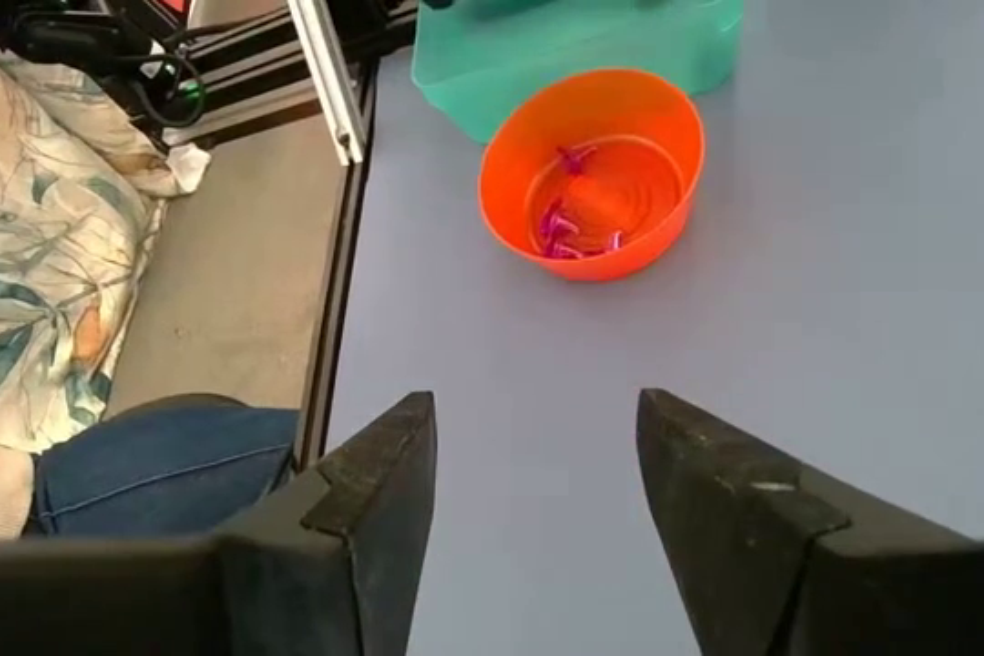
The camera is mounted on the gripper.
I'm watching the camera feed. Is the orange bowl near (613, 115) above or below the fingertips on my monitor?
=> Above
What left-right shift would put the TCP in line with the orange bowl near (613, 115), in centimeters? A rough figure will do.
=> Right 7 cm
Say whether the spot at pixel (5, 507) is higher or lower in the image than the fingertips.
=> Lower
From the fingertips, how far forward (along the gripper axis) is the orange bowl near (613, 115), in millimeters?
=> 261 mm
